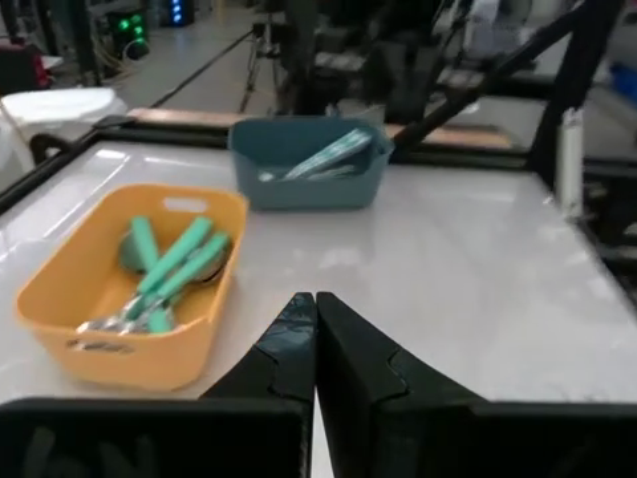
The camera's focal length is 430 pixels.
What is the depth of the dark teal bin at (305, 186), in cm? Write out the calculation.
True size ≈ 19.4 cm
Opposite edges: (234, 164), (388, 161)
Size in the image = √((388 - 234)² + (164 - 161)²) = 154 px
Distance from the camera = focal length × true size / size in the image = 430 × 19.4 / 154 = 54.2 cm
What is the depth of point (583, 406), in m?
0.04
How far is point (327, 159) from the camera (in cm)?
60.1
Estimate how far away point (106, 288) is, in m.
0.42
